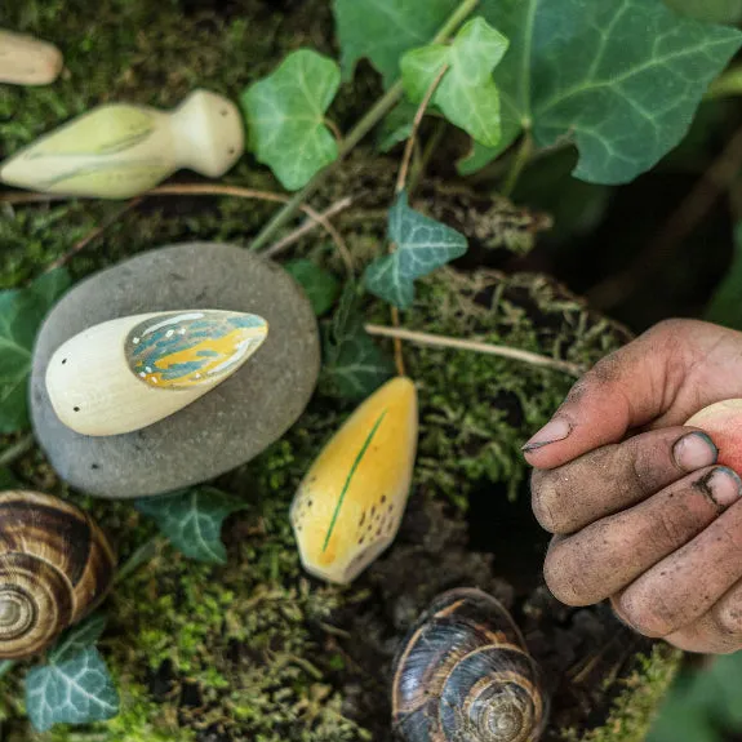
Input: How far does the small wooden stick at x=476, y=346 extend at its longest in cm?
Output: ~5.2cm
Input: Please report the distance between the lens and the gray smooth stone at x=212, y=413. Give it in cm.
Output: ~29.9cm
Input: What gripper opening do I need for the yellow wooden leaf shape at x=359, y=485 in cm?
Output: ~2.2cm
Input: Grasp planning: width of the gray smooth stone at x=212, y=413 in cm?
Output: ~5.2cm
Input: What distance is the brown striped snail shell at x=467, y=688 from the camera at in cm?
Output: ~29.1cm
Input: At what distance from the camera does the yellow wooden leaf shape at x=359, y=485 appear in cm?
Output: ~30.5cm
